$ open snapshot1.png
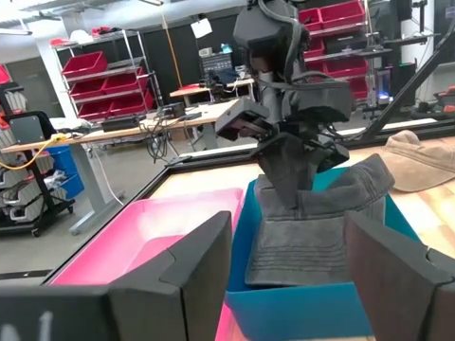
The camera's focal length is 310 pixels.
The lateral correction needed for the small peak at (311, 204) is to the right.
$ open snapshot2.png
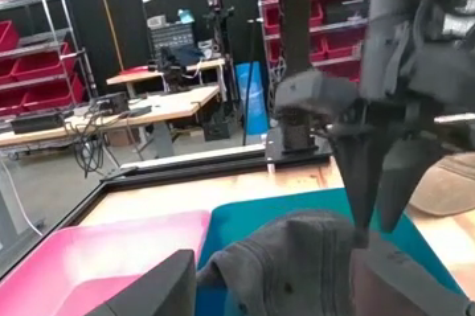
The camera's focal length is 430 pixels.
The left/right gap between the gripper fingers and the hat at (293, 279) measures 36 mm right.
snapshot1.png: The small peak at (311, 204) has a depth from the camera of 330 mm.
